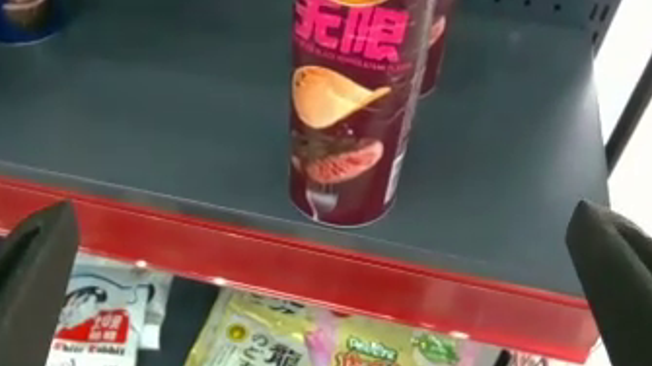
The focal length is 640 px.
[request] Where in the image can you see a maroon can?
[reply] column 361, row 61
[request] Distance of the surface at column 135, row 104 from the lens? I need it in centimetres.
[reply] approximately 46.0 cm
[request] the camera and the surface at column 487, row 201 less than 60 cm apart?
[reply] yes
